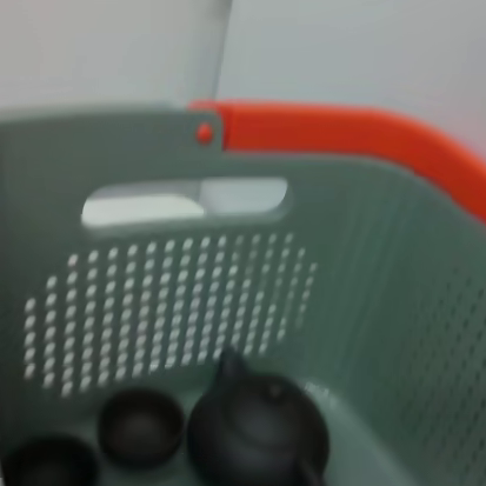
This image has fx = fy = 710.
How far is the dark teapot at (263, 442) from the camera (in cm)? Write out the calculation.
Physical span ≈ 8.2 cm
Endpoints: (195, 406), (321, 472)
Span in pixels = √((321 − 195)² + (472 − 406)²) = 142 px
Depth = focal length × physical span / span in pixels = 710 × 8.2 / 142 = 41.0 cm
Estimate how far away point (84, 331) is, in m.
0.386
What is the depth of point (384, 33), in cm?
45.6
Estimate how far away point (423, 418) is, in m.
0.436
